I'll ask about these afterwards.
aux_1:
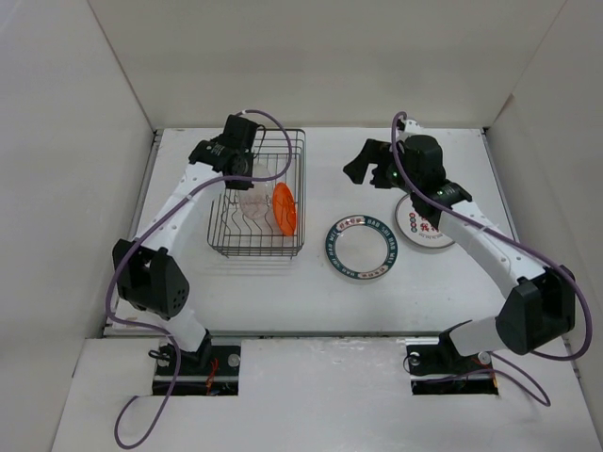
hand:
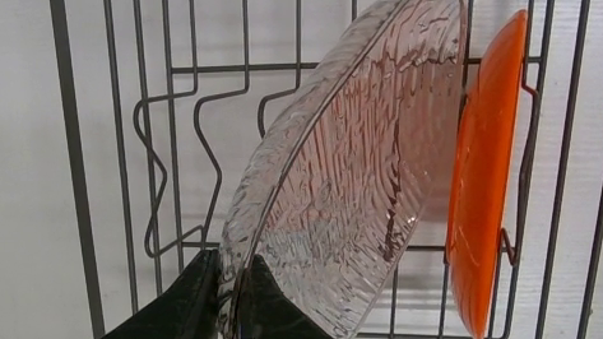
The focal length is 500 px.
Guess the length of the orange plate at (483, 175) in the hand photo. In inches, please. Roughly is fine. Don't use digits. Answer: five inches
